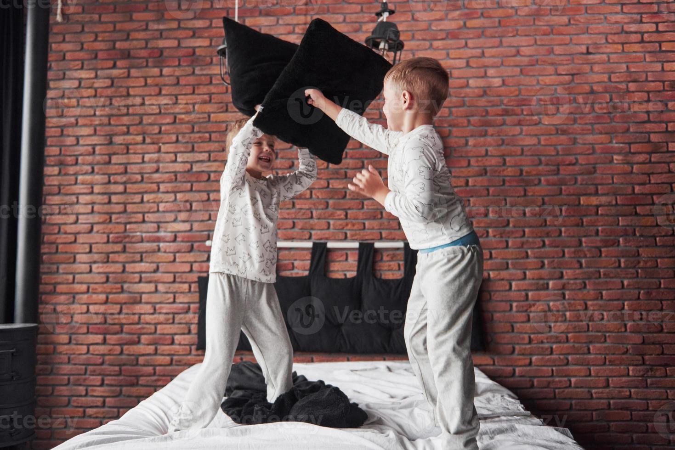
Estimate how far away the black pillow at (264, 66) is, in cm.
189.6
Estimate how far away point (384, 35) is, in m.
2.215
